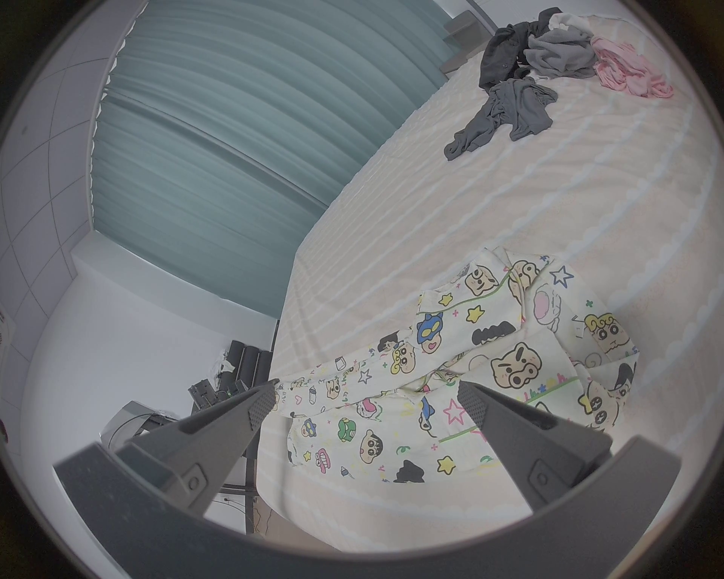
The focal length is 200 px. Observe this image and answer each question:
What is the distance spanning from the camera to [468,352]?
21.4cm

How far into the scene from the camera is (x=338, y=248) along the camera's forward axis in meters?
0.731

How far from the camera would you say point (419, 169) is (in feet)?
1.636

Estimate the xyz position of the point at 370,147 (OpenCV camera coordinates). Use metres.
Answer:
(0.064, -1.002, 1.188)

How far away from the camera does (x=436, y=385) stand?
21.9 cm

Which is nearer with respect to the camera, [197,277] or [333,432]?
[333,432]

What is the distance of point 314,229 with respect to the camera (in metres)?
1.260

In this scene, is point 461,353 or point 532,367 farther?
point 461,353

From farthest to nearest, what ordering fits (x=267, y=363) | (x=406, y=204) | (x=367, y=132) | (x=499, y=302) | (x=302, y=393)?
(x=267, y=363), (x=367, y=132), (x=406, y=204), (x=302, y=393), (x=499, y=302)

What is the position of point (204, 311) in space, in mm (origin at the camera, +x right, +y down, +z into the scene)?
(-1761, 253, 1819)

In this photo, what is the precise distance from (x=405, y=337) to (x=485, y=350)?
116mm

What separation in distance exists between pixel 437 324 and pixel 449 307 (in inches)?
1.03

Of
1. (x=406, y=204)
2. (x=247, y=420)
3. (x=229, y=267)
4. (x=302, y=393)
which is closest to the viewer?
(x=247, y=420)

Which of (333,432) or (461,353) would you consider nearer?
(461,353)

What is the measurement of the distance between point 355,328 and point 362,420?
7.63 inches

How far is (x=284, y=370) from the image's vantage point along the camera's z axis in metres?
0.657

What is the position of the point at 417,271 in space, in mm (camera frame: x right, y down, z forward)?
(102, -33, 346)

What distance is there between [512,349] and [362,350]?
0.251 meters

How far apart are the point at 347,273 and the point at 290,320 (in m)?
0.411

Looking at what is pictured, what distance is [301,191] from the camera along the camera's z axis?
1369mm

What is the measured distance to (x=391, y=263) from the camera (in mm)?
418

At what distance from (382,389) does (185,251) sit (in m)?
2.277

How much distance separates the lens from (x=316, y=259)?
0.895m
